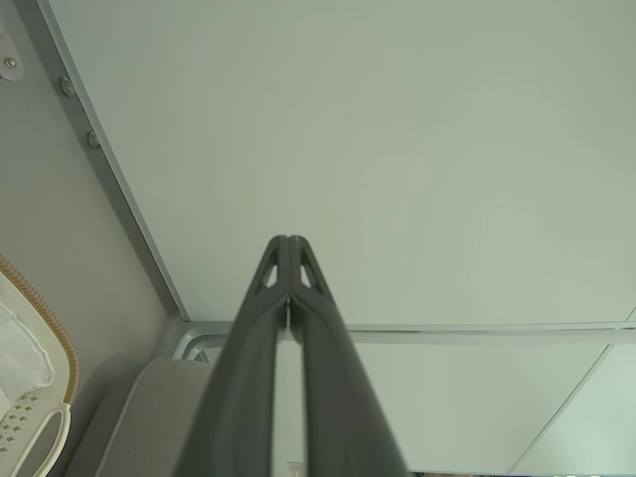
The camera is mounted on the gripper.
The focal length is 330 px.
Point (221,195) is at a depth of 0.632 m.
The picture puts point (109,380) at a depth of 0.649 m.
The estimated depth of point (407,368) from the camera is 0.938 m.
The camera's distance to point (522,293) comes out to 0.760 m.
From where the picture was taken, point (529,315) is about 0.811 m away.
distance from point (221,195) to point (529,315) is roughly 0.757 m
